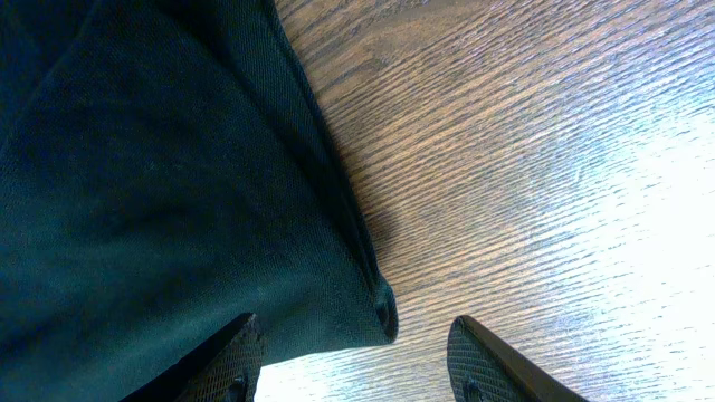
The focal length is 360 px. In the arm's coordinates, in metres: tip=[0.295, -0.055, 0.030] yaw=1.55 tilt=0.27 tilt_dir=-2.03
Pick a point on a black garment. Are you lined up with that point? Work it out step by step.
Black garment: pixel (182, 223)
Where the gripper would land: (381, 262)
Offset right in the image ≈ -0.082 m
Offset up in the image ≈ 0.007 m
Image right, in the arm's axes = (cos(yaw), sin(yaw)) = (cos(1.55), sin(1.55)) = (0.021, 1.000)
Image up, in the arm's axes = (-sin(yaw), cos(yaw)) = (-1.000, 0.021)
Move = offset right * image right + offset up * image up = -0.082 * (0.021, 1.000) + 0.007 * (-1.000, 0.021) = (-0.009, -0.082) m
Goal = tip + move = (0.295, -0.055) + (-0.009, -0.082) = (0.286, -0.137) m
Length of the move = sqrt((-0.009)^2 + (-0.082)^2) = 0.082 m
Lined up (within 0.02 m)? 0.082 >= 0.02, so no
